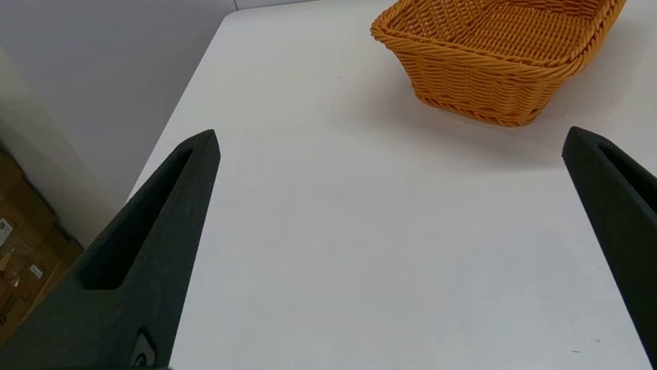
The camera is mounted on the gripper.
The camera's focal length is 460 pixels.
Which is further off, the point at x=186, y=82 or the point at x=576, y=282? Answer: the point at x=186, y=82
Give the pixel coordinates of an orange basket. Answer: x=511, y=23
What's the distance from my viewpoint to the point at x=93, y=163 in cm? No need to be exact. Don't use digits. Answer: ninety-two centimetres
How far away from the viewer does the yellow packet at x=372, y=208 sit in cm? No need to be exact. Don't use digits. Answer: not in frame
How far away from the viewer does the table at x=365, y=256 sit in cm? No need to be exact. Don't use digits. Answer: thirty-six centimetres
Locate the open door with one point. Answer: open door not found
